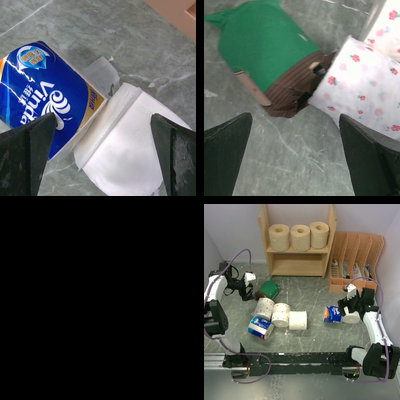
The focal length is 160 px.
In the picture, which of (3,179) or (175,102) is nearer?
(3,179)

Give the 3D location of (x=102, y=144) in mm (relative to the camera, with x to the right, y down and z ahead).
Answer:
(4, 47, 160)

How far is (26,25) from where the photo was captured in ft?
0.837

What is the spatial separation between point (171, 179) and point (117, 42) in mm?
208

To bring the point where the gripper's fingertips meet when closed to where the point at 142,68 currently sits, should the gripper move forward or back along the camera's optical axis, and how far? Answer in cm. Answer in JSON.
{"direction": "forward", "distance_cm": 10.5}

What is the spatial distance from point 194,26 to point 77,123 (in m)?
0.215

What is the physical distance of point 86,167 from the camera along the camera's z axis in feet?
0.518

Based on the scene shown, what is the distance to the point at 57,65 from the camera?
16.3 centimetres

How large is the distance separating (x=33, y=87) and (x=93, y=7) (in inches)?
6.82

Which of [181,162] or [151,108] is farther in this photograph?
[151,108]

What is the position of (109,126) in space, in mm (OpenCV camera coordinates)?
(11, 28, 158)

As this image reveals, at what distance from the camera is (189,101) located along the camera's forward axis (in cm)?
25.5

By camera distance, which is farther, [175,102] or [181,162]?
[175,102]

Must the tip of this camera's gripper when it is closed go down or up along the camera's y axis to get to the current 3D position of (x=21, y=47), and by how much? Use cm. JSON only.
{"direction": "up", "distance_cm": 6.6}

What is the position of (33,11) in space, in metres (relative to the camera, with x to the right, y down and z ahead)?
(-0.100, -0.135, 0.254)

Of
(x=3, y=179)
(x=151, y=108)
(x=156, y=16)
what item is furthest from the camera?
(x=156, y=16)

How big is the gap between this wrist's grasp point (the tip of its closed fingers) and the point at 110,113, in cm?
1.8

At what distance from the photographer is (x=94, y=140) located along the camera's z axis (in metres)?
0.166

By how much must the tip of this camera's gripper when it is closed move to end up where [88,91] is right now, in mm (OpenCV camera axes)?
(-17, -23, 17)

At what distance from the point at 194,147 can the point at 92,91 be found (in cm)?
11.2

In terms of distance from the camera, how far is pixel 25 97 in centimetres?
15.6

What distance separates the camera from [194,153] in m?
0.075

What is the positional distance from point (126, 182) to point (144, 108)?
7.5cm

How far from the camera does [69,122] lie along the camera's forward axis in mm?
158

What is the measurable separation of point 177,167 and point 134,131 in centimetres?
6.6

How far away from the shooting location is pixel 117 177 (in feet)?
0.519

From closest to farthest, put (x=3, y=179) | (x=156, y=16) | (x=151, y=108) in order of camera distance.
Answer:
(x=3, y=179) < (x=151, y=108) < (x=156, y=16)
